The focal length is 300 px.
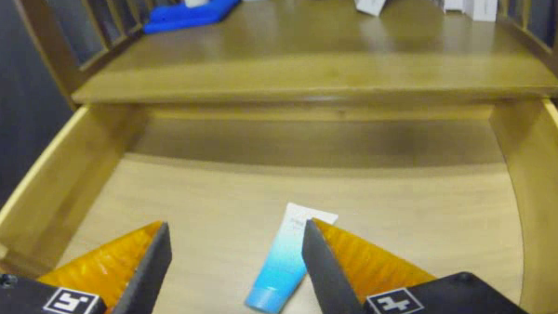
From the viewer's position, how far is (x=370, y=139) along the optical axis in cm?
35.5

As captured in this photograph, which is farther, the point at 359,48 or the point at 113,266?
the point at 359,48

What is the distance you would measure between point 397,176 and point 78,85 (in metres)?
0.398

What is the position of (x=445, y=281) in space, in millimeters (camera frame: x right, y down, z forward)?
(57, 50, 84)

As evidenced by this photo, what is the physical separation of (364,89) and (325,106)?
14.3cm

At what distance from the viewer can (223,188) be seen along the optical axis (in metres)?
0.336

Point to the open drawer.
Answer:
[555, 187]

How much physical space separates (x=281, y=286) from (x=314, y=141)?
8.04 inches

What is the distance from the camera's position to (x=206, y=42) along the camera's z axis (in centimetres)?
34.5

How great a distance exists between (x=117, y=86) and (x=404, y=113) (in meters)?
0.345

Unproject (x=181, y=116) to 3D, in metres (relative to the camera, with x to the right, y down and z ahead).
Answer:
(-0.142, -0.066, 0.426)

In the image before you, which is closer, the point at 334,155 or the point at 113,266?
the point at 113,266

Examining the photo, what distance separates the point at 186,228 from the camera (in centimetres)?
30.1

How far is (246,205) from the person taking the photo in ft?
1.035

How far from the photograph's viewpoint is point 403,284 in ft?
0.303

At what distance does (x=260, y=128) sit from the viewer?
396 millimetres

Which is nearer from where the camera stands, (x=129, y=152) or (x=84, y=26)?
(x=129, y=152)

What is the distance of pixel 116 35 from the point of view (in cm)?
38.4
